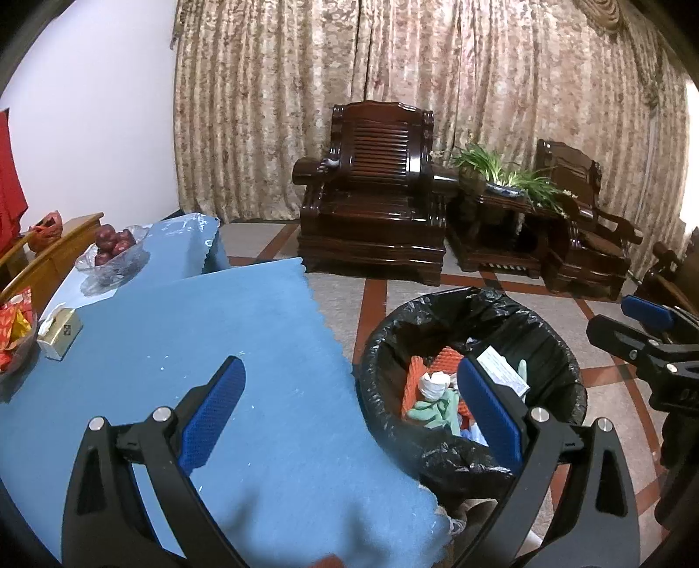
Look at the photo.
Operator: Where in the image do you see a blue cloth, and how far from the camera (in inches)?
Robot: <209, 350>, 15 in
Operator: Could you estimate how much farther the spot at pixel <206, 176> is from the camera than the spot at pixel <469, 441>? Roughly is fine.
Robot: 71 in
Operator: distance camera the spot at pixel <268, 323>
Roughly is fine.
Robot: 17 in
